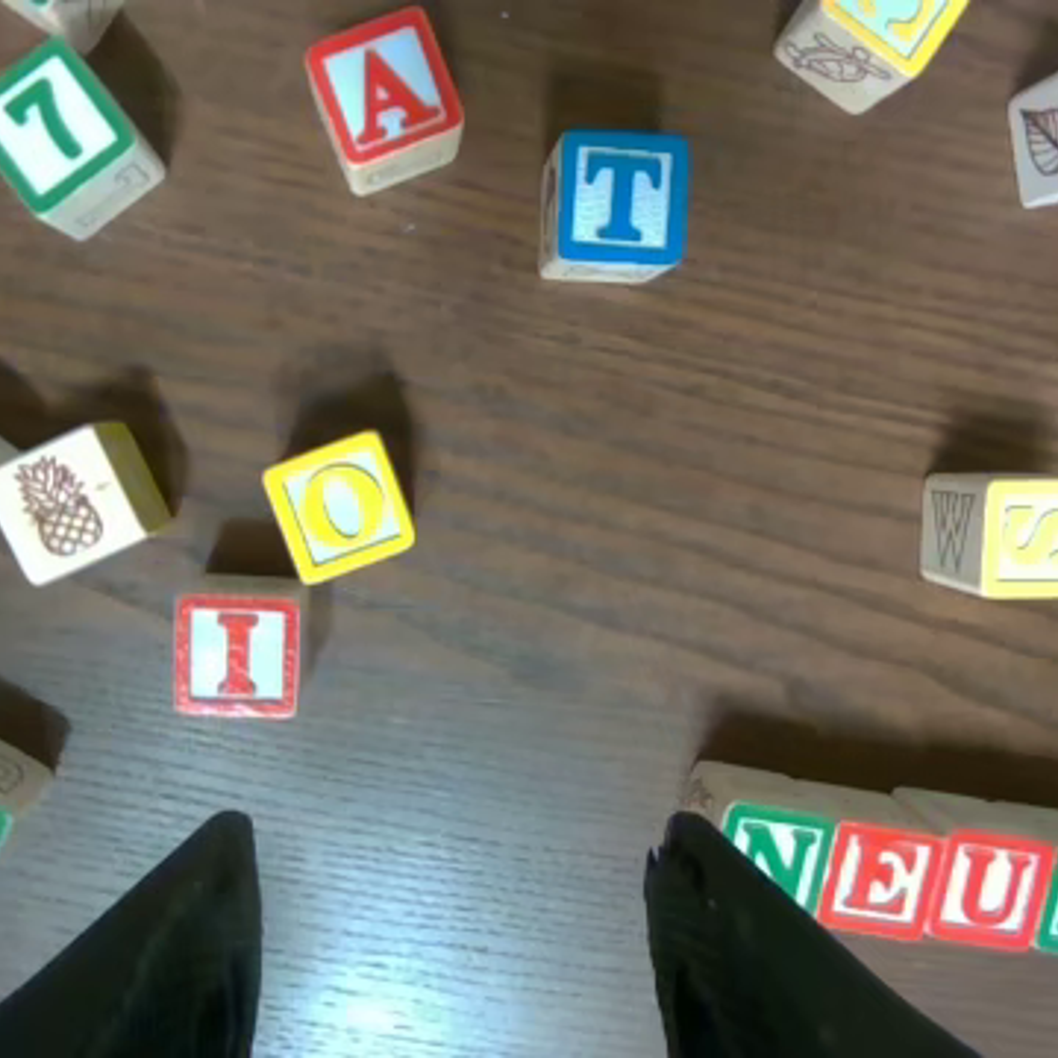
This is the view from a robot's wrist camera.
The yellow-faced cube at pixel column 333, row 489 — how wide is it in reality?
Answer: 0.029 m
